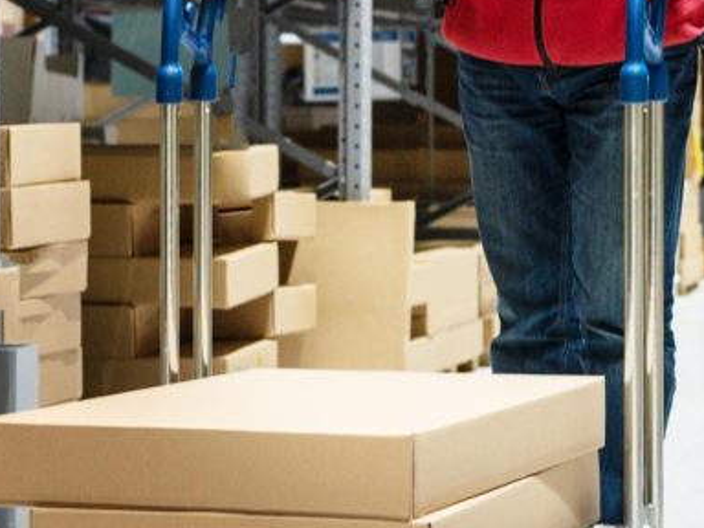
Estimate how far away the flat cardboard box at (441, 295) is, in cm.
729.3
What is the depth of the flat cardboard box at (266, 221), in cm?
616.8
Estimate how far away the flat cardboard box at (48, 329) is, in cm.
499.6
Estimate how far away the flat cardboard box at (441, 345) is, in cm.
743.4
